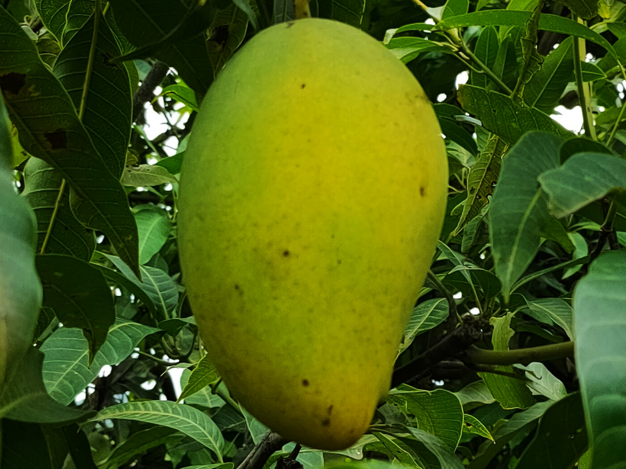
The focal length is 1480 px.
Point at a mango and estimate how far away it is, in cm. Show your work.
Pixel: (312, 226)
Opposite edges: (299, 441), (320, 23)
Size in the image = √((320 − 299)² + (441 − 23)²) = 419 px
Actual size ≈ 11.9 cm
Distance = focal length × actual size / size in the image = 1480 × 11.9 / 419 = 42.0 cm
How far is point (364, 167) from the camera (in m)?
0.419
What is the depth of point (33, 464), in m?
0.513
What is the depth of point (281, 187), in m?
0.411
